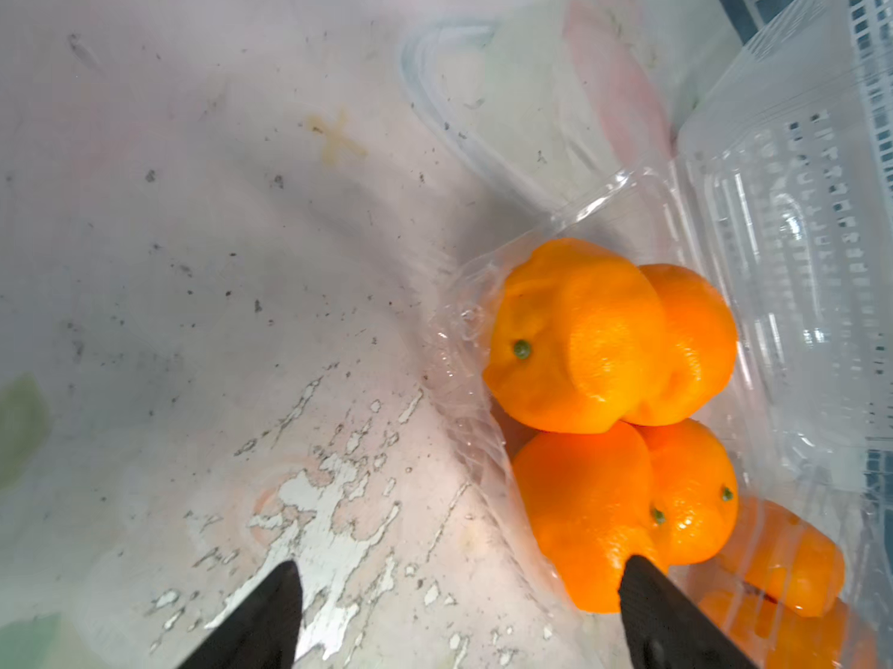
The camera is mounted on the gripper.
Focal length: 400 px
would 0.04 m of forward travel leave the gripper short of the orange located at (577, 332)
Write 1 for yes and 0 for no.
1
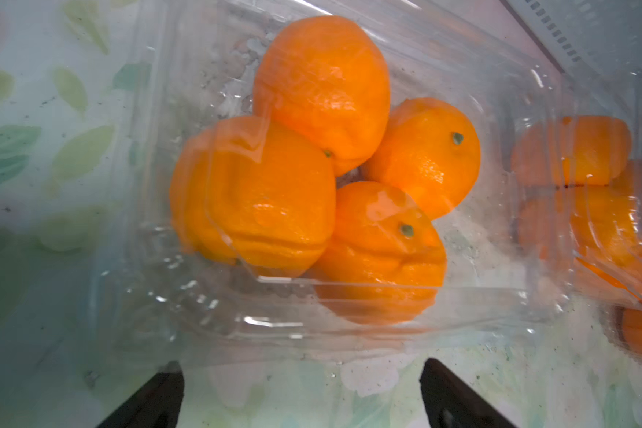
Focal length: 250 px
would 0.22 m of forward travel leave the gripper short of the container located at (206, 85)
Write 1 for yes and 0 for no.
0
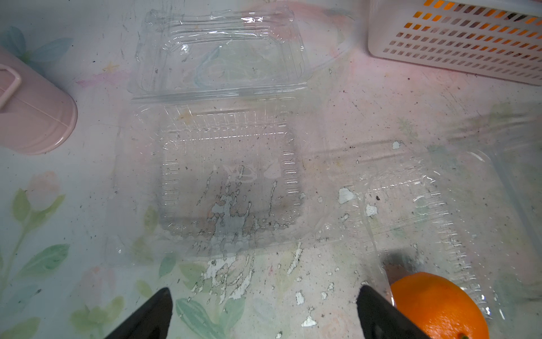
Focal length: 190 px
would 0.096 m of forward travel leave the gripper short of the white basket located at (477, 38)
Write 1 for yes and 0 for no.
1
